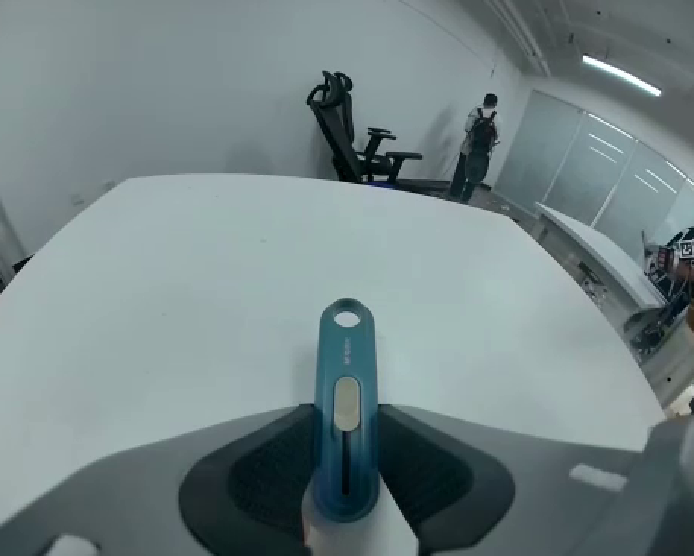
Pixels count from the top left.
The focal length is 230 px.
**Question:** What distance is pixel (x=251, y=237) from the camera at?
**Answer:** I'd estimate 21.0 centimeters.

**Question:** Point to a knife.
**Answer:** (x=345, y=401)

**Question:** Depth of pixel (x=316, y=307) from the viewer?
**Answer:** It's roughly 16.1 centimeters from the lens.

**Question:** Locate any tabletop with one point.
**Answer:** (x=186, y=278)

